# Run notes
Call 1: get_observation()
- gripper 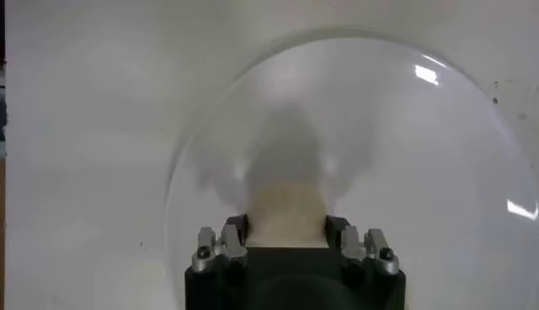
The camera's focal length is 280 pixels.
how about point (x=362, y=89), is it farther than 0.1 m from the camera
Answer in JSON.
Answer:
{"answer": true}
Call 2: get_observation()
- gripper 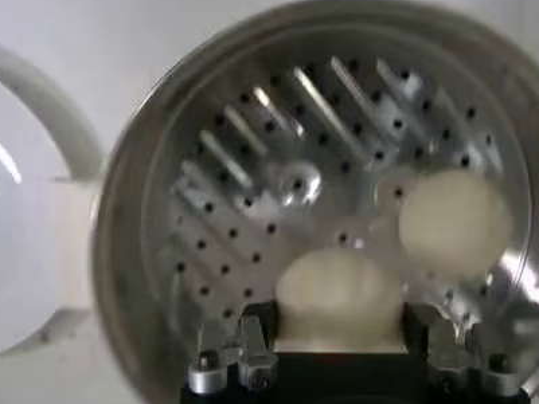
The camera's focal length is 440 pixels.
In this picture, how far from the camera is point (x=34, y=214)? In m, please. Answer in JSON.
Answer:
{"answer_m": 0.458}
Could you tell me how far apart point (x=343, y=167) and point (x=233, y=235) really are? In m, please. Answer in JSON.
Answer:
{"answer_m": 0.092}
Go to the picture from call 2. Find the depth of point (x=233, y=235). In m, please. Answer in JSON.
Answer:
{"answer_m": 0.320}
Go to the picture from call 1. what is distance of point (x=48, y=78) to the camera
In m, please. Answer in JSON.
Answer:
{"answer_m": 0.238}
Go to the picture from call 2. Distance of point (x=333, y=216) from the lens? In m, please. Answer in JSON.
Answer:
{"answer_m": 0.312}
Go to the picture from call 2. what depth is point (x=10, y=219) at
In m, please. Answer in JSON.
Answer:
{"answer_m": 0.464}
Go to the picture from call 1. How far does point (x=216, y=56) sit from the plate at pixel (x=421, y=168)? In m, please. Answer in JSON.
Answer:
{"answer_m": 0.213}
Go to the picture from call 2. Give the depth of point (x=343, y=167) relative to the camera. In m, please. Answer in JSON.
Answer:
{"answer_m": 0.304}
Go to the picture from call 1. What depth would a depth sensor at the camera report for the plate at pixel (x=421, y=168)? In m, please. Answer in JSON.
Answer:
{"answer_m": 0.252}
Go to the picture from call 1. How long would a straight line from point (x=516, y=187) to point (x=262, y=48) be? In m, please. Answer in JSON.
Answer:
{"answer_m": 0.265}
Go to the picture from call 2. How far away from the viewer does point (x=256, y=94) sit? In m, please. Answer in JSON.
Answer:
{"answer_m": 0.292}
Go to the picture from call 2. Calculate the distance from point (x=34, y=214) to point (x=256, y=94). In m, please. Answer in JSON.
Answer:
{"answer_m": 0.289}
